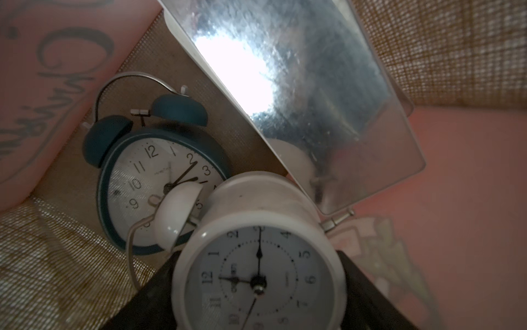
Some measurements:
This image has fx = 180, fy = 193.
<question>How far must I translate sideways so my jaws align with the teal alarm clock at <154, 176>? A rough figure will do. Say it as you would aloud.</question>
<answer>seven centimetres to the left</answer>
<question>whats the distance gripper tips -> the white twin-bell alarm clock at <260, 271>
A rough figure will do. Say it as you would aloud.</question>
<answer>one centimetre</answer>
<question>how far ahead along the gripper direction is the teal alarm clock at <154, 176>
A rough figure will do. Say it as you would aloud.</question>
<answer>four centimetres</answer>
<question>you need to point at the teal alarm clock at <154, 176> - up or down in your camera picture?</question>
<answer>up</answer>
